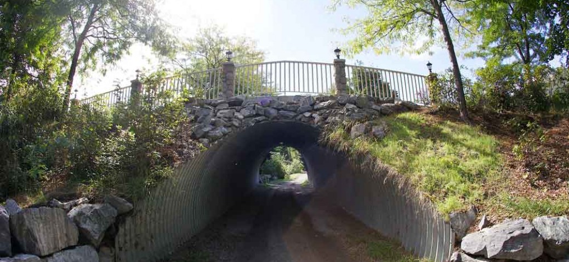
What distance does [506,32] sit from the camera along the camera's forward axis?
13.8 m

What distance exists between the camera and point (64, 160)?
7117 mm

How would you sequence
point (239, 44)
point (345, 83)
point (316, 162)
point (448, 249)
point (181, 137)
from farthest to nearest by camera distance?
point (239, 44) → point (316, 162) → point (345, 83) → point (181, 137) → point (448, 249)

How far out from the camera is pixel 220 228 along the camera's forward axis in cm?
1052

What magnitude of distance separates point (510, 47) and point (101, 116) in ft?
54.6

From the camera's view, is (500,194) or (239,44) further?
(239,44)

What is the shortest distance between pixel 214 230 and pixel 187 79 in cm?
494

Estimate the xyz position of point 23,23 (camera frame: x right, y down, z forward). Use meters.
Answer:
(-6.29, -2.59, 8.04)

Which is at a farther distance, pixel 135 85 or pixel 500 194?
pixel 135 85

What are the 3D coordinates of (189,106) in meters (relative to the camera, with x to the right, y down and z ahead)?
(-2.93, -0.75, 10.34)

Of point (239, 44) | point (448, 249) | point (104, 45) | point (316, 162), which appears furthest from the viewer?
point (239, 44)

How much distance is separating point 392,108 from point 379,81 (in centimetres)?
134

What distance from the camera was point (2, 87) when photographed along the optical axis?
750 centimetres

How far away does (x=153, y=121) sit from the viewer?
7.48 meters

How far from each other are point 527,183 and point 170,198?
739cm

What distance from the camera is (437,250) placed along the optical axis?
601cm

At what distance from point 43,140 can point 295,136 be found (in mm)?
8836

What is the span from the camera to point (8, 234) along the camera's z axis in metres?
4.61

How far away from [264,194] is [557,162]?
14.1 m

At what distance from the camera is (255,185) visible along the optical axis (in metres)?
22.0

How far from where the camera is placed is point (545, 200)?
18.4 feet

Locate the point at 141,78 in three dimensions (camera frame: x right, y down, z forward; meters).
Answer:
(-3.30, -1.22, 7.71)
